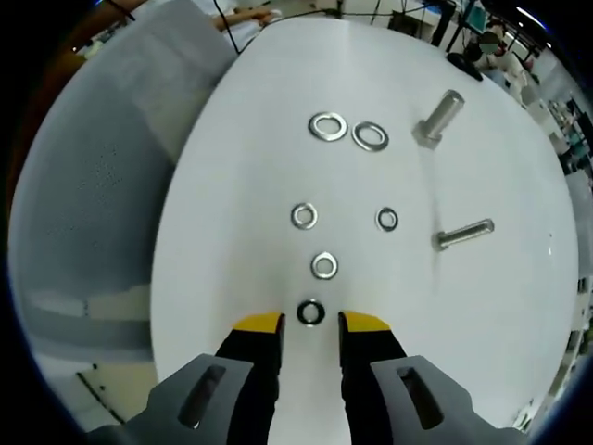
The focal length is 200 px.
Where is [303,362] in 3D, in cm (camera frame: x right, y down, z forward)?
(0.0, 9.7, 11.6)

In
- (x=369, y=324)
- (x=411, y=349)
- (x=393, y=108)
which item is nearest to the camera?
(x=369, y=324)

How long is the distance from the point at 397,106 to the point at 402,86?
0.052m

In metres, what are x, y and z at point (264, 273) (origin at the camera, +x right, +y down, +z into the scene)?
(-0.027, 0.032, 0.132)

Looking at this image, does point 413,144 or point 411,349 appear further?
point 413,144

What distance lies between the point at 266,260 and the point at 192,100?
0.252m

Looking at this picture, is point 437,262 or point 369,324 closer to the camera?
point 369,324

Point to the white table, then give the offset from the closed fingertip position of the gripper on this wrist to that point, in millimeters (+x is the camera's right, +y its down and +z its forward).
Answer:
[233,185], offset (-60, -95, 23)

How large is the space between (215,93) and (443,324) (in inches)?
13.25

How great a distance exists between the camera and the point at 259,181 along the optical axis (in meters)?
0.148

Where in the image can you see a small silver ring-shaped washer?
(310, 312)

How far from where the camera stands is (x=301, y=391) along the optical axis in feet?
0.358

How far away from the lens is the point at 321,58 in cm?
19.4

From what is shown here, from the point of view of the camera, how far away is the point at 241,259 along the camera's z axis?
134mm

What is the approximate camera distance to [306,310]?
0.125m

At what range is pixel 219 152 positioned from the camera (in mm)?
157

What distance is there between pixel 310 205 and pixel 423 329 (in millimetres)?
134

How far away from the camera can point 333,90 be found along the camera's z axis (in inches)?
6.86

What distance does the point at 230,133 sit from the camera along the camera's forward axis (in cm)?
16.2
